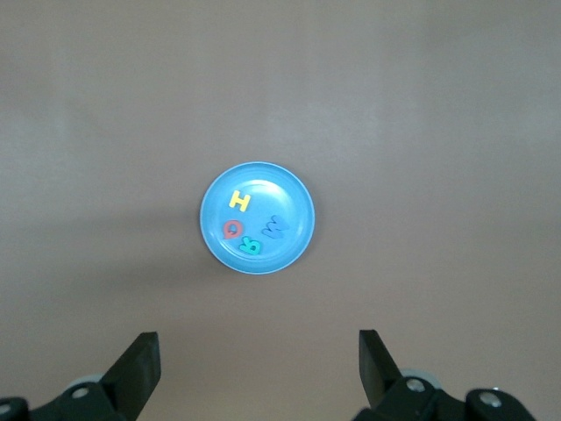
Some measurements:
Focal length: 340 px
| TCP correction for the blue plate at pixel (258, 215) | 28 mm to the left; 2 mm up. |
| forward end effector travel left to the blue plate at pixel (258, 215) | 446 mm. |
